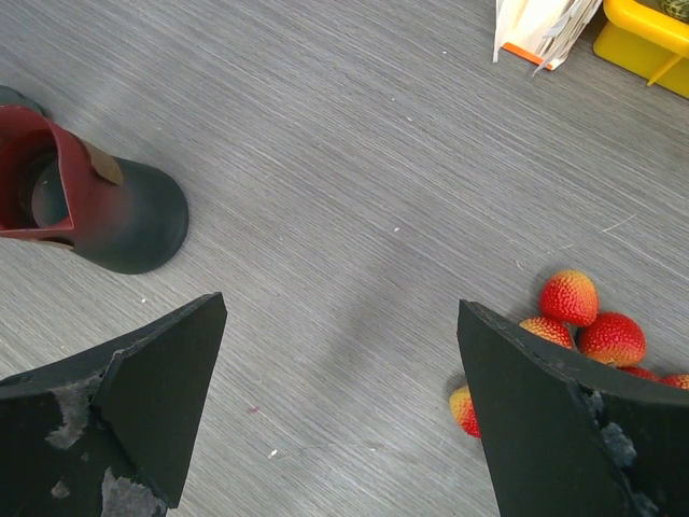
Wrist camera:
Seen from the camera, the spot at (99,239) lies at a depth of 26 centimetres.
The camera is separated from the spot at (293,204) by 34 centimetres.
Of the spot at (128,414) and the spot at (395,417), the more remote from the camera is the spot at (395,417).
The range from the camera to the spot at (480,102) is 34 centimetres.
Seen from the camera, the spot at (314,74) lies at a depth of 35 centimetres.
